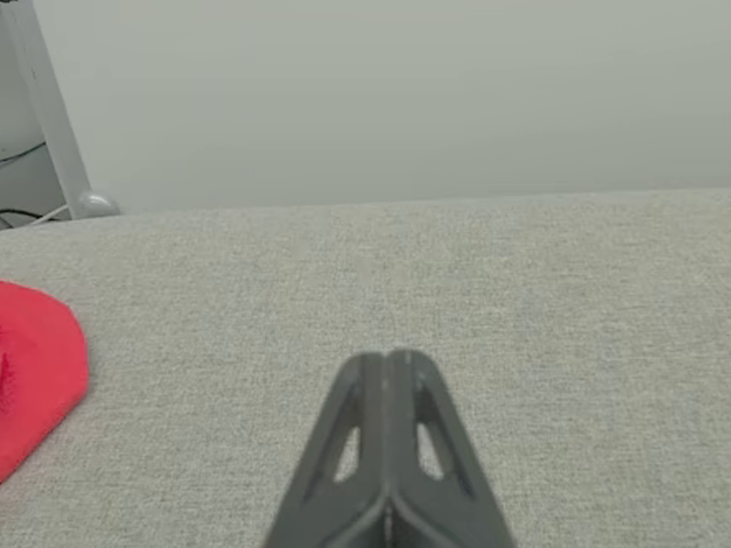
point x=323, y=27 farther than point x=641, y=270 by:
26.9 centimetres
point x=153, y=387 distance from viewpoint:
33.8 centimetres
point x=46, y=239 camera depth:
47.8 centimetres
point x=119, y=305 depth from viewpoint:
39.7 centimetres
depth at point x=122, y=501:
28.8 centimetres
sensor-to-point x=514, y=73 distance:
65.7 centimetres
